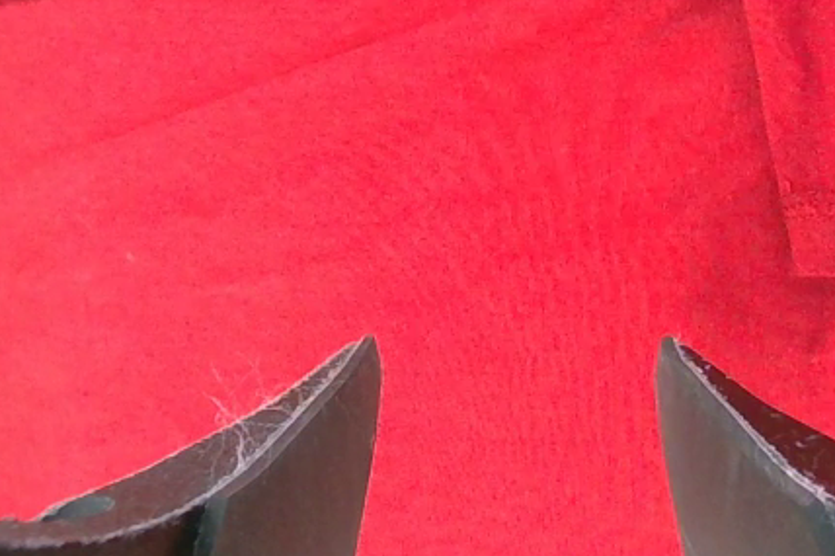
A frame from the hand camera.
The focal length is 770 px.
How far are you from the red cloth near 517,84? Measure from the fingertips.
I estimate 12.3 centimetres.

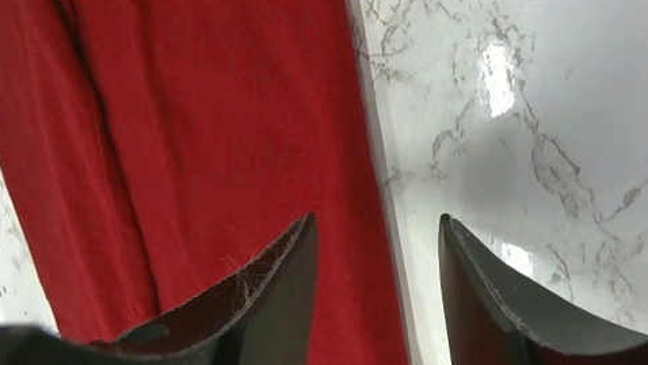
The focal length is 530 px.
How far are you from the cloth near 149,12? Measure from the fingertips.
I estimate 12.3 centimetres.

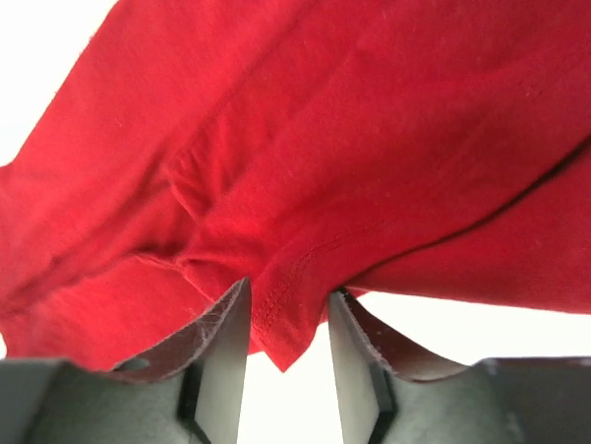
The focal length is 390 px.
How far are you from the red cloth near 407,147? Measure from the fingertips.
I estimate 7.4 centimetres.

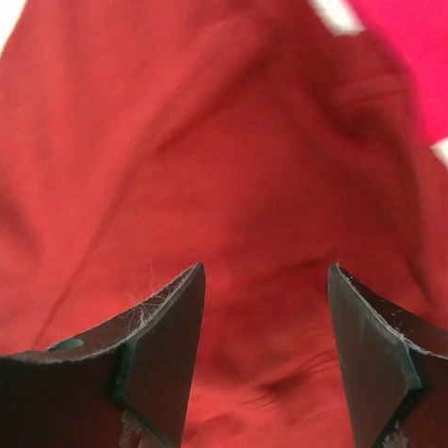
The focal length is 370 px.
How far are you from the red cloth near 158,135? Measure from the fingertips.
I estimate 8.3 centimetres.

